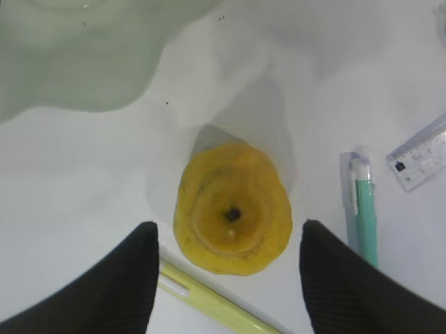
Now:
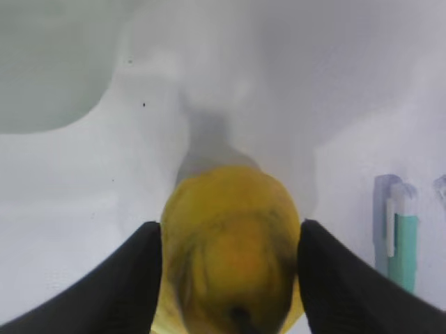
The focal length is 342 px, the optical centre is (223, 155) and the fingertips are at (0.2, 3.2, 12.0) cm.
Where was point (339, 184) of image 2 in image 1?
[313, 160]
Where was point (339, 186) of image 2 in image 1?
[313, 161]
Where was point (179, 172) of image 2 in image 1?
[191, 151]
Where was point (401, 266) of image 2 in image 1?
[364, 221]
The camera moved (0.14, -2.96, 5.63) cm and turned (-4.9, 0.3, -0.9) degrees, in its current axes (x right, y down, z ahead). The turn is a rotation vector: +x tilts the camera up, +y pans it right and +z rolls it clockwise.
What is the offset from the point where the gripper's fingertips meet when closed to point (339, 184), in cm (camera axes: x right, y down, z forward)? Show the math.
In image 1: (313, 160)
Lens distortion: small
Without the rotation = (313, 160) rotated by (4.9, -0.3, 0.9) degrees = (311, 132)
Shift in y = 132 - 184 = -52 px
Pixels from centre = 132 - 155 = -23 px
Depth = (focal length × move down - pixels from centre × move ahead) / shift = (342 × (-2.96) - (-23) × 5.63) / (-52) = (-1012.32 - (-129.49)) / (-52) = -882.83 / (-52) = 17.0 cm
Right of the camera = (x - centre x) × depth / focal length = (339 - 223) × 17.0 / 342 = 5.8 cm
Down from the camera = (y - centre y) × depth / focal length = (184 - 155) × 17.0 / 342 = 1.4 cm
From the fingertips = (right, down, depth) - fingertips = (5.8, 1.4, 17.0) - (0.2, 3.2, 12.0) = (5.6, -1.8, 5.0) cm
Between the fingers? no
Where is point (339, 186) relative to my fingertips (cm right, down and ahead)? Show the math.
In image 1: (313, 161)
Lens distortion: small
Without the rotation = (313, 161) rotated by (4.9, -0.3, 0.9) degrees = (311, 133)
Shift in y = 133 - 186 = -53 px
Pixels from centre = 133 - 155 = -22 px
Depth = (focal length × move down - pixels from centre × move ahead) / shift = (342 × (-2.96) - (-22) × 5.63) / (-53) = (-1012.32 - (-123.86)) / (-53) = -888.46 / (-53) = 16.8 cm
Right of the camera = (x - centre x) × depth / focal length = (339 - 223) × 16.8 / 342 = 5.7 cm
Down from the camera = (y - centre y) × depth / focal length = (186 - 155) × 16.8 / 342 = 1.5 cm
From the fingertips = (right, down, depth) - fingertips = (5.7, 1.5, 16.8) - (0.2, 3.2, 12.0) = (5.5, -1.7, 4.8) cm
Between the fingers? no
